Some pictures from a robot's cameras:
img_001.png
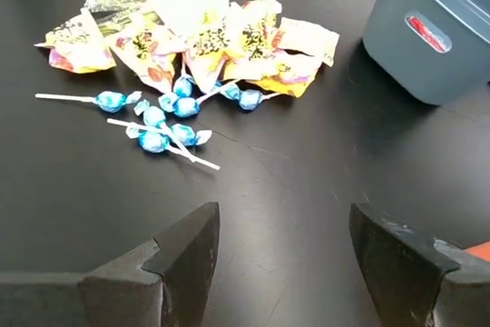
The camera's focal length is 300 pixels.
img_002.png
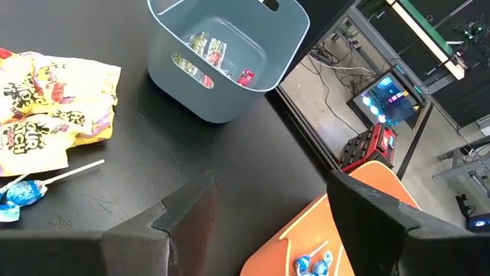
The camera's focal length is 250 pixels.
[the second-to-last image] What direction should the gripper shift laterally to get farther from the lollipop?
Right
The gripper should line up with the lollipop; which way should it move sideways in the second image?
Left
